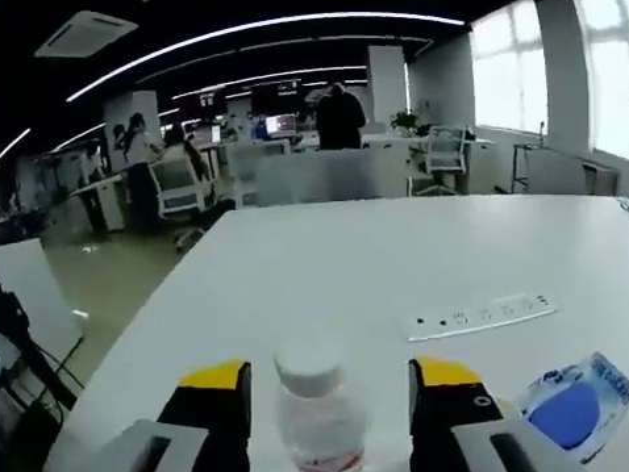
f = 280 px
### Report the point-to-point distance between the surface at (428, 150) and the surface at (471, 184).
approximately 0.7 meters

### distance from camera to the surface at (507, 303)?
approximately 0.4 meters

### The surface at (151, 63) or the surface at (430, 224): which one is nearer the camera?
the surface at (430, 224)

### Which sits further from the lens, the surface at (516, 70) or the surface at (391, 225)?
the surface at (516, 70)

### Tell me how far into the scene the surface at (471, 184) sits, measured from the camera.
approximately 2.9 meters

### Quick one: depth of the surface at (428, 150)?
approximately 2.8 meters

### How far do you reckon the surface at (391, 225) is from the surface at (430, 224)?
approximately 0.1 meters

